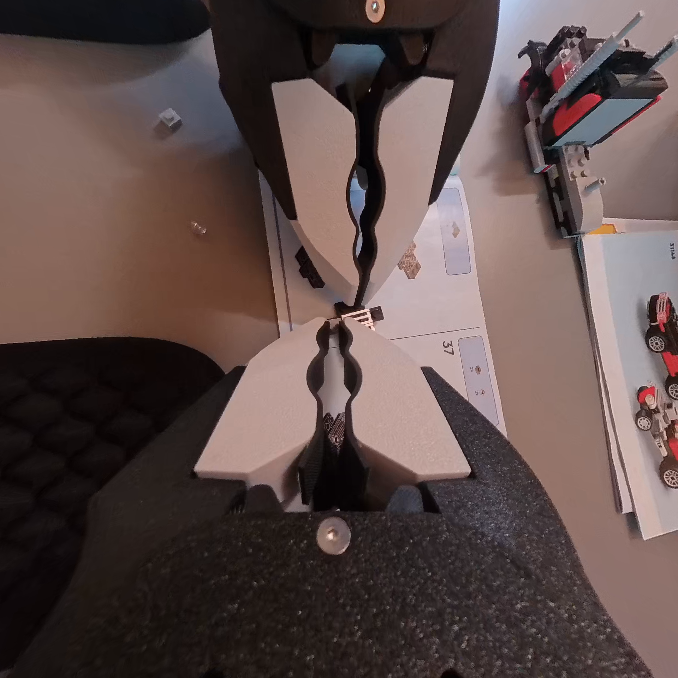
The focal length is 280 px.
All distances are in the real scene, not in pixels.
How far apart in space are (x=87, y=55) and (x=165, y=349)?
167mm

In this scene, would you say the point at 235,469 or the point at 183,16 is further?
the point at 183,16

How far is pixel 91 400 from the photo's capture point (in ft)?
0.394

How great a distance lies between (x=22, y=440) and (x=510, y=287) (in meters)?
0.259

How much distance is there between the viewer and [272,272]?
158 millimetres

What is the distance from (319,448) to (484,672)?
0.051 metres

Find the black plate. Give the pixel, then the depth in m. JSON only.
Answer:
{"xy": [376, 313], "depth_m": 0.157}

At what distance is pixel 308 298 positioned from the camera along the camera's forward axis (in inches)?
6.31

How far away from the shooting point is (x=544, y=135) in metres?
0.180

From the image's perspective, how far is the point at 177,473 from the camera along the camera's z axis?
0.063m

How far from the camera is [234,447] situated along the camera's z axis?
0.227 ft

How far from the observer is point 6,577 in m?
0.109

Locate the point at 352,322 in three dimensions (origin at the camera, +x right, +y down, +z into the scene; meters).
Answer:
(0.006, -0.007, 0.121)

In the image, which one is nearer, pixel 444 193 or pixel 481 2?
pixel 481 2

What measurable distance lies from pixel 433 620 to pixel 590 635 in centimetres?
2.5

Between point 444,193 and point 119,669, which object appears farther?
point 444,193

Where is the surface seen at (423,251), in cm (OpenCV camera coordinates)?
(5.2, -5.4, 17.5)

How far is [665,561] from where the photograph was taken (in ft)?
0.601
